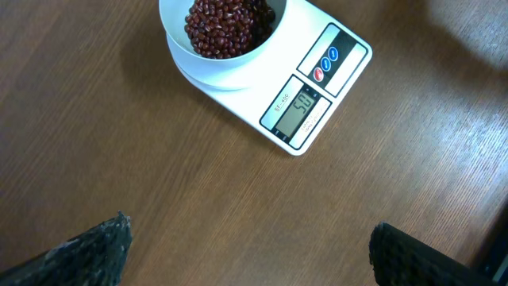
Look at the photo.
Q: What's the forward offset of the scale at <282, 90> from the fingertips along the tool axis? Answer in inches. Reply in plain English.
A: Around 8.5 in forward.
Q: Does the scale at <282, 90> sit on the left-hand side of the gripper in this picture?
A: No
